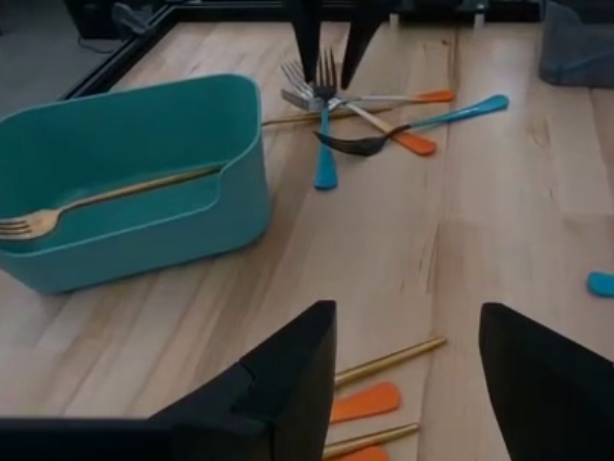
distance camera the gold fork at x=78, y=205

The camera is 37.2 centimeters from the gold fork at x=78, y=205.

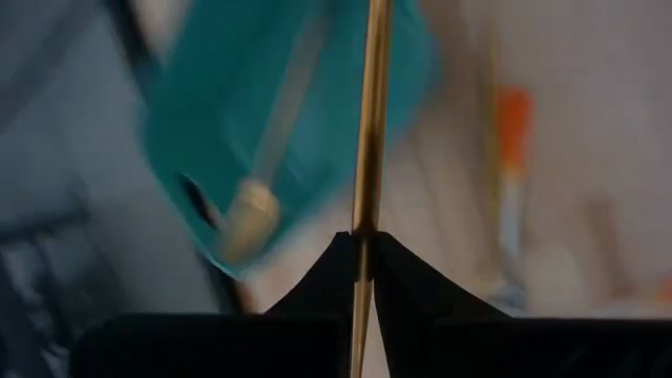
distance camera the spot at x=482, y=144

The camera is 20.7 centimeters from the spot at x=482, y=144.

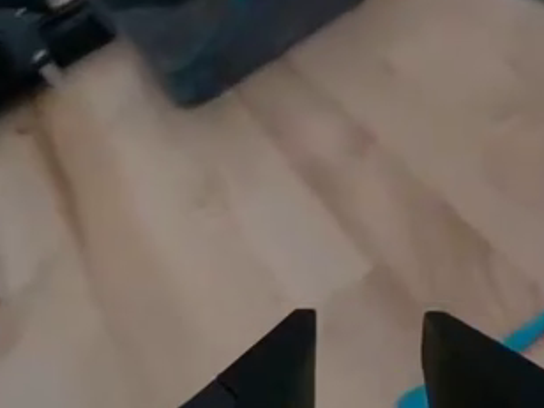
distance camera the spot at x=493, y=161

The camera is 29.5 centimeters from the spot at x=493, y=161.

